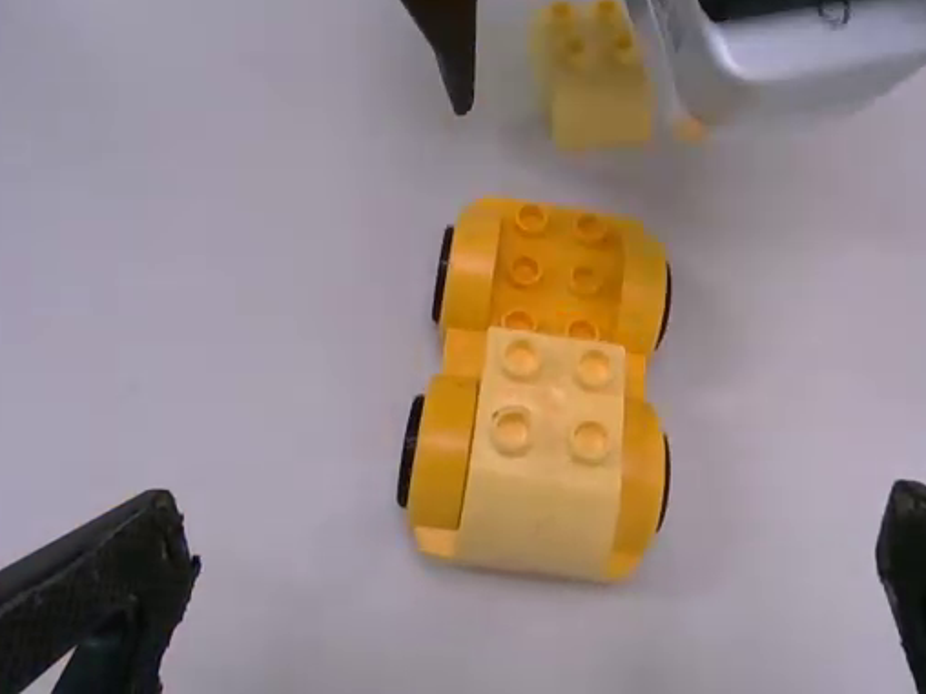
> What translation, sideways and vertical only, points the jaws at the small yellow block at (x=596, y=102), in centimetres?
2.0 cm right, 2.0 cm up
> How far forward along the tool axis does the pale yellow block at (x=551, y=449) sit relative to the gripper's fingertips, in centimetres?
about 4.8 cm
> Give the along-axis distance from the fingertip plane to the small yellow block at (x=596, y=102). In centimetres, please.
about 15.8 cm
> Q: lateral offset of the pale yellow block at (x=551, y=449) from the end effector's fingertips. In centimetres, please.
0.4 cm right
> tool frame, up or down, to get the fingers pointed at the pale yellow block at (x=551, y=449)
down
